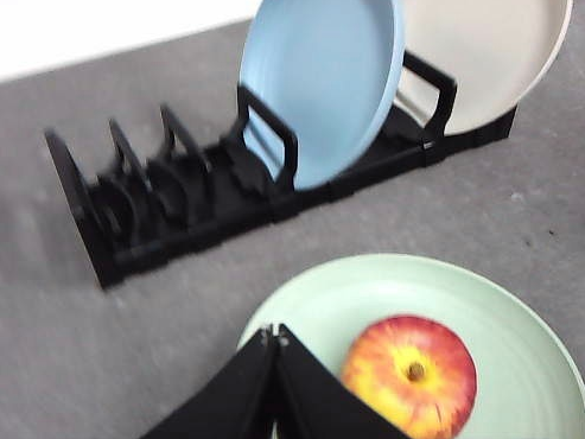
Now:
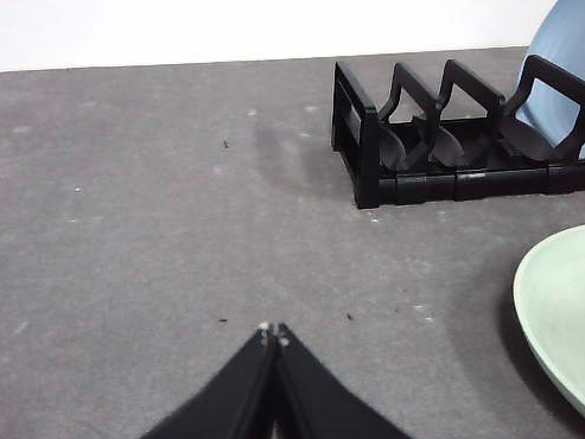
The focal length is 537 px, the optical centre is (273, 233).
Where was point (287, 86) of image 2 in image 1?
[18, 122]
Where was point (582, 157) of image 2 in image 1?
[297, 188]
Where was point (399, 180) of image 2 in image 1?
[133, 253]
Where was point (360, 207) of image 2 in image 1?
[104, 287]
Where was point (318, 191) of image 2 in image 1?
[60, 277]
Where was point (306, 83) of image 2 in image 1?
[40, 114]
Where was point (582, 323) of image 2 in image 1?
hidden
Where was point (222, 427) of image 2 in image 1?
on the gripper
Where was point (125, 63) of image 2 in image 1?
out of view
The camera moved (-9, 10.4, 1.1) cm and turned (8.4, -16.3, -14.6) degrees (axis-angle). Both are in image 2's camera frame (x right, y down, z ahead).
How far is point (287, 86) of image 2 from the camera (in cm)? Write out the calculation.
Same point in image 1: (18, 122)
Lens distortion: small
Corrected for the turn = (18, 122) rotated by (-8.4, 16.3, 14.6) degrees = (212, 171)
Shift in y = 171 − 86 = 85 px
Pixels from centre = 171 − 233 = -62 px
Depth = (focal length × move down − pixels from centre × move ahead) ÷ shift = (537 × 10.4 − (-62) × 1.1) ÷ 85 = (5584.8 − (-68.2)) ÷ 85 = 5653 ÷ 85 = 66.5 cm
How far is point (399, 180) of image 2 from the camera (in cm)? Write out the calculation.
Same point in image 1: (133, 253)
Lens distortion: small
Corrected for the turn = (133, 253) rotated by (-8.4, 16.3, 14.6) degrees = (276, 314)
Shift in y = 314 − 180 = 134 px
Pixels from centre = 314 − 233 = 81 px
Depth = (focal length × move down − pixels from centre × move ahead) ÷ shift = (537 × 10.4 − 81 × 1.1) ÷ 134 = (5584.8 − 89.1) ÷ 134 = 5495.7 ÷ 134 = 41.0 cm
